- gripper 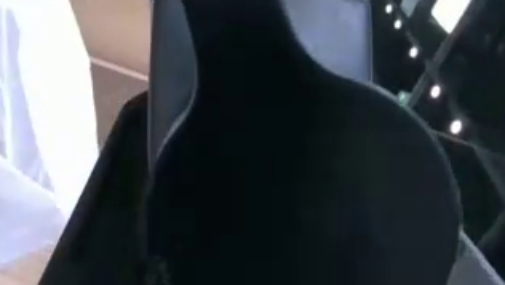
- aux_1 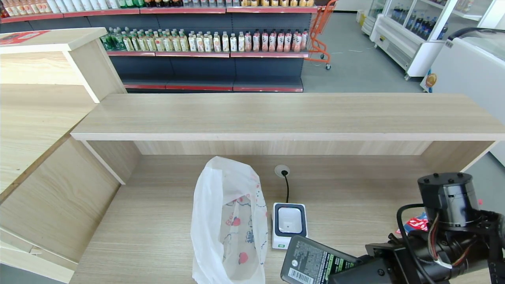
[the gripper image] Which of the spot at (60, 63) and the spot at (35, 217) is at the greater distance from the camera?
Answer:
The spot at (35, 217)
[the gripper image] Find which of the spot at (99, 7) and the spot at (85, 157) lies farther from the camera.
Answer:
The spot at (99, 7)
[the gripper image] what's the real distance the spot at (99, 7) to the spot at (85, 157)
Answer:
405 mm
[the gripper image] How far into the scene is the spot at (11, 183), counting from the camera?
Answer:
411 mm
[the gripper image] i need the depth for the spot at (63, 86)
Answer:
362 mm
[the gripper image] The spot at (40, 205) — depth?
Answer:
410 mm
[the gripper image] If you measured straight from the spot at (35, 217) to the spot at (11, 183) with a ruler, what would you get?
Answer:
34 mm
